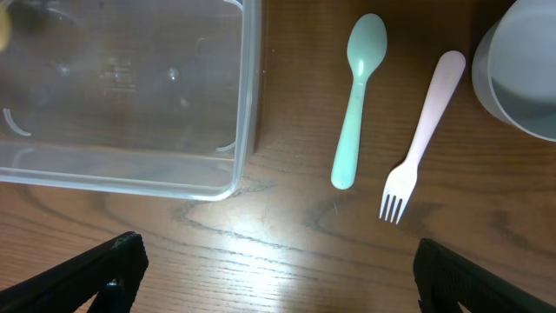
How far from the camera would you say the spot at pixel (407,111) is? Tell me briefly.
Maybe 25.6 cm.
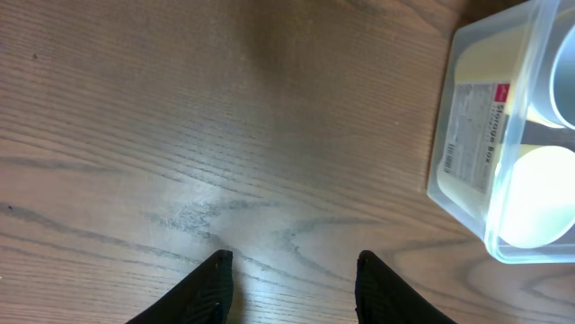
How far from the camera would you say the spot at pixel (30,306) is? Tell me briefly.
Maybe 26.8 cm.
